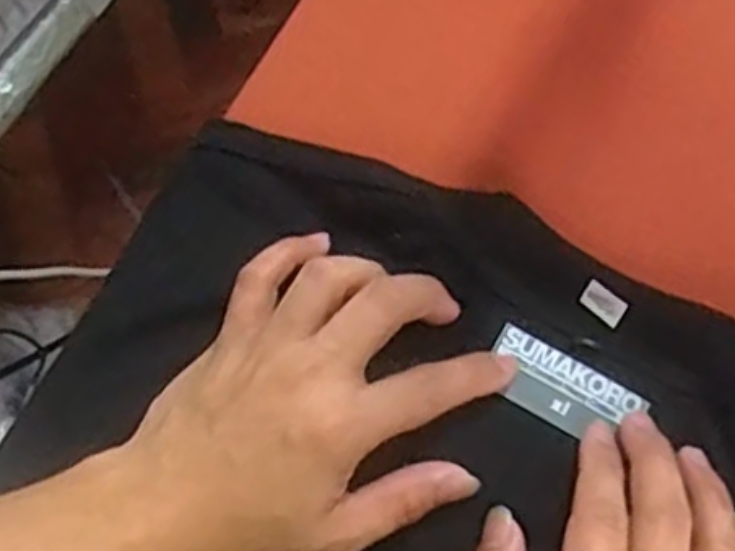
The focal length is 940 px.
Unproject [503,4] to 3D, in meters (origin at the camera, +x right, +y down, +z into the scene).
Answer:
(0.064, -0.129, 0.447)

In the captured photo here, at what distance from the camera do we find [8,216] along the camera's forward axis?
53.05 inches

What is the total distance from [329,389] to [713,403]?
16.4 centimetres

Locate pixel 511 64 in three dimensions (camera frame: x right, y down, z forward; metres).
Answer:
(0.067, -0.099, 0.442)

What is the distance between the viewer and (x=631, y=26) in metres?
0.440

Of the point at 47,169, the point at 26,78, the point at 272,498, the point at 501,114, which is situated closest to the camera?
the point at 272,498

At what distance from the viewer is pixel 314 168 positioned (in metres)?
0.408

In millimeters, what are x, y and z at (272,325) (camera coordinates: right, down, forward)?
(-38, 20, 371)

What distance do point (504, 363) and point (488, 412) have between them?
2.5 centimetres

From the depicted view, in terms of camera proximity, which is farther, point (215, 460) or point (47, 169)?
point (47, 169)

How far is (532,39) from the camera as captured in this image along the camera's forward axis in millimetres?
442

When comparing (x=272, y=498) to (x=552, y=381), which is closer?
(x=272, y=498)

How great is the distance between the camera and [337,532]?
35.5 centimetres

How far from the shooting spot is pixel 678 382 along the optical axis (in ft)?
1.302

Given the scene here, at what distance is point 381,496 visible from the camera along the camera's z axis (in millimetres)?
364

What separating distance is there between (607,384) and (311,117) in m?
0.176

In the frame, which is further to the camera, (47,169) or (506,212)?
(47,169)

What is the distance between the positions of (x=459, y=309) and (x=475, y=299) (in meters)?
0.011

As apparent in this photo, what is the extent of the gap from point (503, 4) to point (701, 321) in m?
0.174

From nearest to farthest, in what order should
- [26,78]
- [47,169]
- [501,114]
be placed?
[501,114], [26,78], [47,169]

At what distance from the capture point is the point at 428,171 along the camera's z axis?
425 millimetres

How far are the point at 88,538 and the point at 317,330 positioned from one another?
11.3cm

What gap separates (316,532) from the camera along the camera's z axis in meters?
0.351
